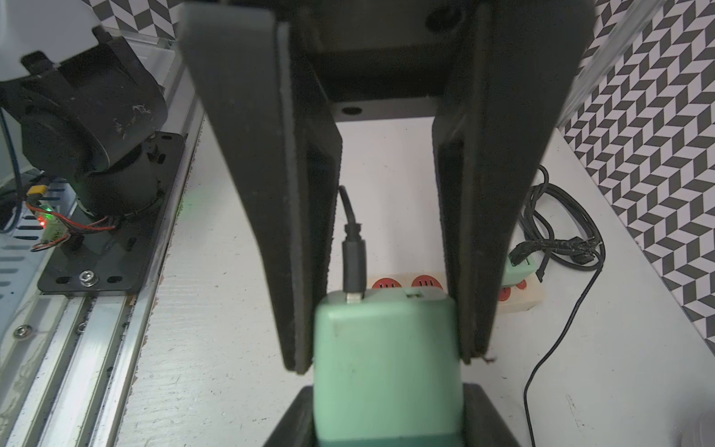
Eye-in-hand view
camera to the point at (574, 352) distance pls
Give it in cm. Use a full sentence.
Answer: The point at (574, 352) is at a depth of 36 centimetres.
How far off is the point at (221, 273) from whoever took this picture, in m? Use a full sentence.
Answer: The range from the camera to the point at (221, 273) is 0.31 metres.
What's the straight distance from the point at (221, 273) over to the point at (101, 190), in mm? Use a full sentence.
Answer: The direct distance between the point at (221, 273) and the point at (101, 190) works out to 121 millimetres.
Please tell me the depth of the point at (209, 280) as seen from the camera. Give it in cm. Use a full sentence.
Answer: The point at (209, 280) sits 30 centimetres from the camera.
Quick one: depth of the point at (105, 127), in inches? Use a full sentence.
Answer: The point at (105, 127) is at a depth of 8 inches.
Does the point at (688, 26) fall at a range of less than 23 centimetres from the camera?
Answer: nope
